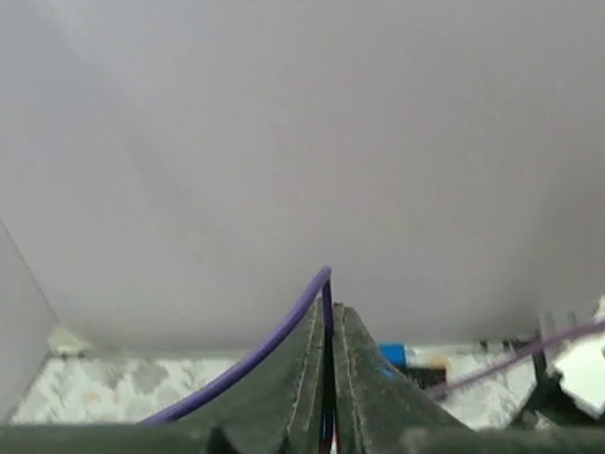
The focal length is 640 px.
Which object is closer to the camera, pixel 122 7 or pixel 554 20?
pixel 554 20

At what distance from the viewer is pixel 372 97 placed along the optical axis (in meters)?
0.69

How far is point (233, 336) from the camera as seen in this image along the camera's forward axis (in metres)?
0.94

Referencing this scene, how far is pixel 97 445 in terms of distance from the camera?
34mm

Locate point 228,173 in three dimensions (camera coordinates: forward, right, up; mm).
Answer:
(777, -88, 64)

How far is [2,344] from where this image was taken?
0.90 meters

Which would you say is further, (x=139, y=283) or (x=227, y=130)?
(x=139, y=283)

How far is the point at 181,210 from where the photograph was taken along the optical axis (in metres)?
0.82

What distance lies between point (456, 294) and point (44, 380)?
60.9 cm

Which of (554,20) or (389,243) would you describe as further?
(389,243)

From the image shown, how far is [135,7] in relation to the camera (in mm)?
678

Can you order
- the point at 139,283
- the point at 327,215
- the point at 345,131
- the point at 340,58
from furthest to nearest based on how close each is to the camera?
the point at 139,283
the point at 327,215
the point at 345,131
the point at 340,58

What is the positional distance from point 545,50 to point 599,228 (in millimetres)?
242

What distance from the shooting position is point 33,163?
0.84 meters

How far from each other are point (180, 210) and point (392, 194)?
0.27 m

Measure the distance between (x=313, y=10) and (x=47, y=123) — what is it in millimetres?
371

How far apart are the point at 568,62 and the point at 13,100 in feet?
2.10

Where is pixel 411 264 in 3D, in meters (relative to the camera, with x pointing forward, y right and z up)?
(0.813, 0.141, -0.048)

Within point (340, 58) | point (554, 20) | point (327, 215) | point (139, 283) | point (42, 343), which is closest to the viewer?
point (554, 20)

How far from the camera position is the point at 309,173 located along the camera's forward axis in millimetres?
756

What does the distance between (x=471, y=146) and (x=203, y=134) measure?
310 millimetres

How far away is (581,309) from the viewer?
823mm

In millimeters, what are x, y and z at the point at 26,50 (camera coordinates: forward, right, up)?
(745, -316, 202)
